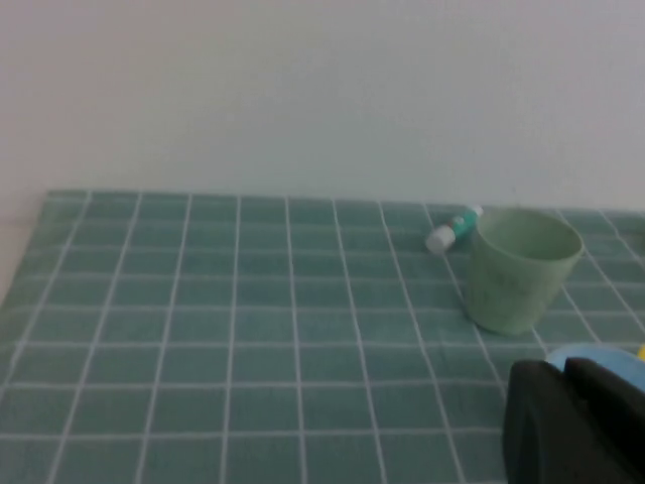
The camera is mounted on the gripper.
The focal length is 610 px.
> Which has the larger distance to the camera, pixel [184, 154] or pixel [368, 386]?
Pixel [184, 154], it's more distant.
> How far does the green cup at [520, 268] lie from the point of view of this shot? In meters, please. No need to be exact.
Somewhere near 0.44 meters.
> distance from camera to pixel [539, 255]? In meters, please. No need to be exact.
The depth is 0.48 meters.
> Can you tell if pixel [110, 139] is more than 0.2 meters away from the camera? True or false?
true
